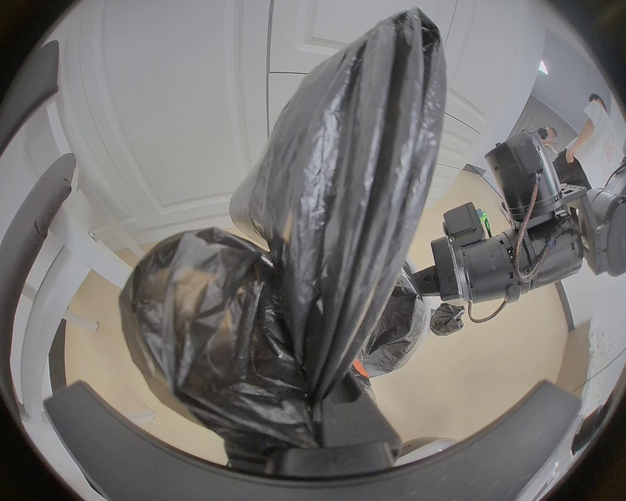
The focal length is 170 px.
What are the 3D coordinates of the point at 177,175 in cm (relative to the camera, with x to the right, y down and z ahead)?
(-33.9, -19.1, 33.6)

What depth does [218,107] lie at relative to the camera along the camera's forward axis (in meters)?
0.25

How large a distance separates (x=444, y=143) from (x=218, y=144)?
70.2cm

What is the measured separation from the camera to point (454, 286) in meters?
0.10

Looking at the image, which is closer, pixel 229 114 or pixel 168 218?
pixel 229 114

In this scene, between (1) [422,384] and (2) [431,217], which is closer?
(1) [422,384]

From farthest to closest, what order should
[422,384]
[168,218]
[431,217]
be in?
[431,217] → [168,218] → [422,384]

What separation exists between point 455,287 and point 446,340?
527mm

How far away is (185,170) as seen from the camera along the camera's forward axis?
1.091 ft

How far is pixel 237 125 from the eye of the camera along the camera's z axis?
0.29 meters

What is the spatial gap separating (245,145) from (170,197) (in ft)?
0.87

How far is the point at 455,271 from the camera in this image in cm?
10.5

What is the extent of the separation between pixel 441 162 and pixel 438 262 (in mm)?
664

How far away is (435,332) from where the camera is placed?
0.37m

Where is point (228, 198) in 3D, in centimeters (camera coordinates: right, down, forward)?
(-24.4, -15.4, 45.0)

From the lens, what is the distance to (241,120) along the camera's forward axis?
288 mm

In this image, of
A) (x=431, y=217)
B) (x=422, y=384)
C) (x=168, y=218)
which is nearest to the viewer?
(x=422, y=384)

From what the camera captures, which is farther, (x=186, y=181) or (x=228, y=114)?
(x=186, y=181)

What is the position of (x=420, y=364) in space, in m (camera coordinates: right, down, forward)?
(0.313, 0.329, 0.378)

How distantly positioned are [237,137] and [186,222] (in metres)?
0.33

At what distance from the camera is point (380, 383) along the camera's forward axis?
1.150 feet

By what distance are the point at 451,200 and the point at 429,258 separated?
0.65 meters

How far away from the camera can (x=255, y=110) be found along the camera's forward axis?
0.910ft
